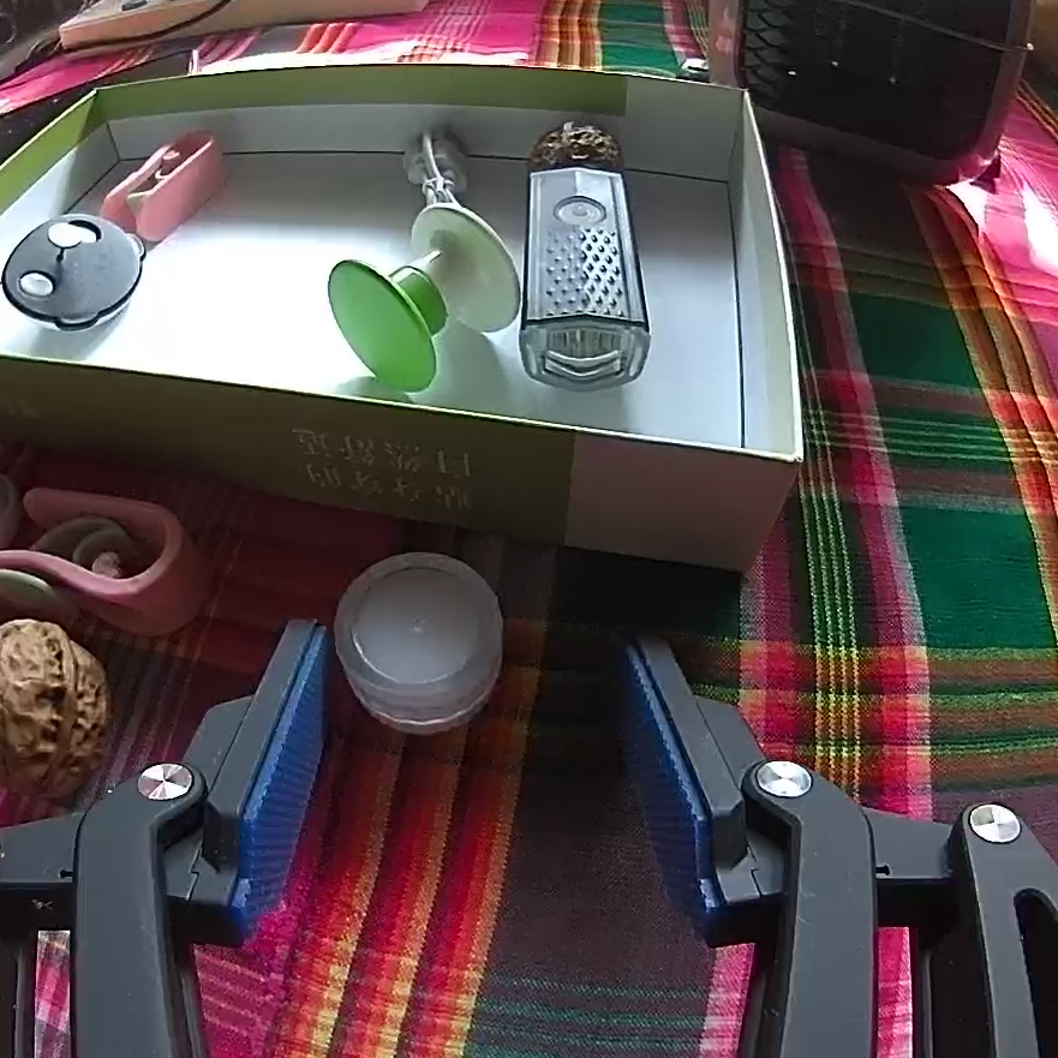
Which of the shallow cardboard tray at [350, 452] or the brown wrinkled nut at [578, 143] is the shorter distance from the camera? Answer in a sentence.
Comparing the shallow cardboard tray at [350, 452] and the brown wrinkled nut at [578, 143], the smaller distance from the camera belongs to the shallow cardboard tray.
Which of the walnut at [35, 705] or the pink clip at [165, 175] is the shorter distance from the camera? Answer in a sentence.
Comparing the walnut at [35, 705] and the pink clip at [165, 175], the smaller distance from the camera belongs to the walnut.
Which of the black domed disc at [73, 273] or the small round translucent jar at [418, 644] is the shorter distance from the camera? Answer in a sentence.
Comparing the black domed disc at [73, 273] and the small round translucent jar at [418, 644], the smaller distance from the camera belongs to the small round translucent jar.
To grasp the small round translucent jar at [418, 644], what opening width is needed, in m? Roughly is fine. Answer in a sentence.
The physical width of the small round translucent jar at [418, 644] comes out to 0.03 m.
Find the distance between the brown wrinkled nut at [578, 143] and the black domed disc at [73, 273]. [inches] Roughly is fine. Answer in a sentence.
The brown wrinkled nut at [578, 143] and the black domed disc at [73, 273] sit about 6 in from each other.
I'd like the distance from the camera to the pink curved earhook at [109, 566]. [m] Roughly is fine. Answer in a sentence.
The range from the camera to the pink curved earhook at [109, 566] is 0.13 m.
